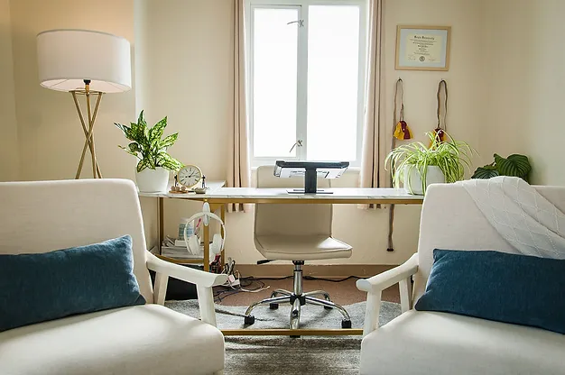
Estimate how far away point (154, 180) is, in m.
2.66
